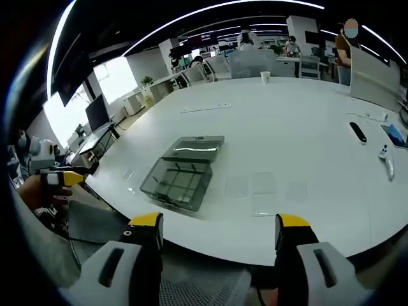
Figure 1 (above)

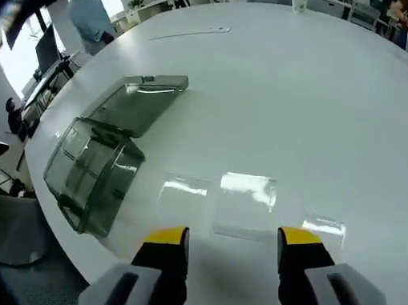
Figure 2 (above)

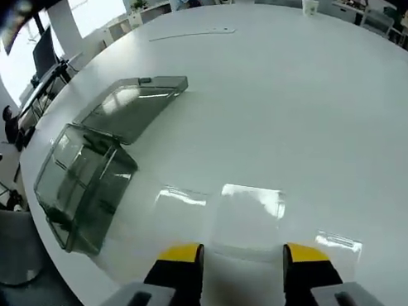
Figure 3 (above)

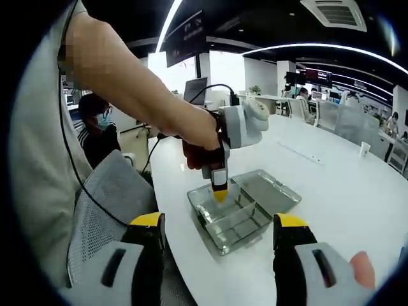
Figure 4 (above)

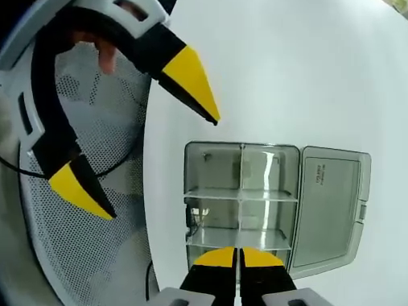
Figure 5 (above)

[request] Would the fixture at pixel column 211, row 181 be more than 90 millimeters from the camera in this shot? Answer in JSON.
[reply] {"result": true}
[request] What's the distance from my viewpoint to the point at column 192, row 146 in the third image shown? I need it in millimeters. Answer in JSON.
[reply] {"result_mm": 179}
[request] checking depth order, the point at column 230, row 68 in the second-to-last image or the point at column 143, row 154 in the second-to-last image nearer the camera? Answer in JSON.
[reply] {"result": "point at column 143, row 154 in the second-to-last image"}
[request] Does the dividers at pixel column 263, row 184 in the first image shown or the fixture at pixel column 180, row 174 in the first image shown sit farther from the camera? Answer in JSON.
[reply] {"result": "fixture"}
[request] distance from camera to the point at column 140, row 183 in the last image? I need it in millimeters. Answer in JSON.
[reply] {"result_mm": 259}
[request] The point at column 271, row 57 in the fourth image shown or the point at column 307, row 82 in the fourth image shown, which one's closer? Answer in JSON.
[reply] {"result": "point at column 307, row 82 in the fourth image shown"}
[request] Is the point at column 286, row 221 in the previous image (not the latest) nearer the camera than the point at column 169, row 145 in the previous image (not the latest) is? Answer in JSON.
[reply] {"result": true}
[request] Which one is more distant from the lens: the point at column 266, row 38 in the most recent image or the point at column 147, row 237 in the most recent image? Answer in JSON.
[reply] {"result": "point at column 147, row 237 in the most recent image"}
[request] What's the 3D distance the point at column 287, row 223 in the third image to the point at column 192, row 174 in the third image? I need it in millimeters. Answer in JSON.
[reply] {"result_mm": 92}
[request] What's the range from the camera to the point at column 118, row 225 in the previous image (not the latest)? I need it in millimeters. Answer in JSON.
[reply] {"result_mm": 177}
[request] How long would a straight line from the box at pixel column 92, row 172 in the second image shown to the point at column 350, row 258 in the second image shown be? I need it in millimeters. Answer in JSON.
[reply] {"result_mm": 327}
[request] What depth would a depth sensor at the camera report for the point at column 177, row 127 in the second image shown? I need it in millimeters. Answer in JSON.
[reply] {"result_mm": 211}
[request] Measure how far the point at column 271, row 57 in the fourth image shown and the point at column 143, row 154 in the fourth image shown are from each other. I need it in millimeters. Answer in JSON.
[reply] {"result_mm": 6216}
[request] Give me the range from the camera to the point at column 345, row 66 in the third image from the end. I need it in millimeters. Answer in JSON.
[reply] {"result_mm": 214}
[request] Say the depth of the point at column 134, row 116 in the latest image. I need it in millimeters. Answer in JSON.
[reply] {"result_mm": 248}
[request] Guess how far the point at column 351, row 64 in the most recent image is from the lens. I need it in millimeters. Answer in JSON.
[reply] {"result_mm": 175}
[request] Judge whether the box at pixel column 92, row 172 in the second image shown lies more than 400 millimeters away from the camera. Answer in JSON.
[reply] {"result": false}
